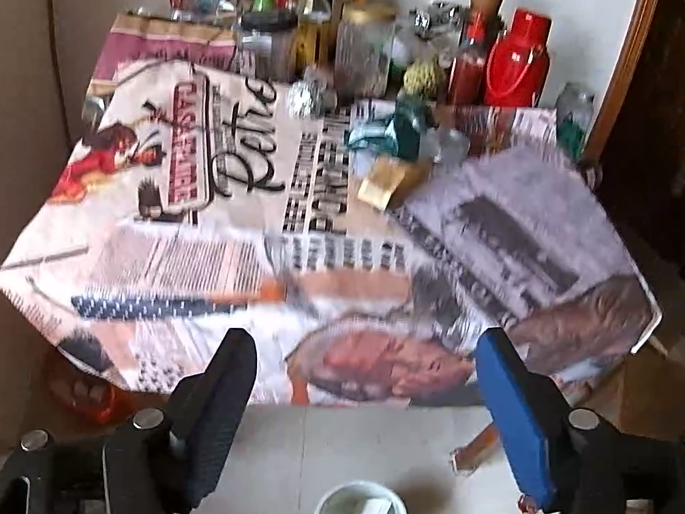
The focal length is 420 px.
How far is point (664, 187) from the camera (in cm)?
160.8
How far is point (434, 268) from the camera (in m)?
0.427
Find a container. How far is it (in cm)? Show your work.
Position in the image: (364, 44)
Endpoints: (336, 50), (390, 56)
Size in the image = √((390 - 336)² + (56 - 50)²) = 54 px
True size ≈ 9.1 cm
Distance = focal length × true size / size in the image = 420 × 9.1 / 54 = 70.8 cm
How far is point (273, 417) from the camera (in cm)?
98.8
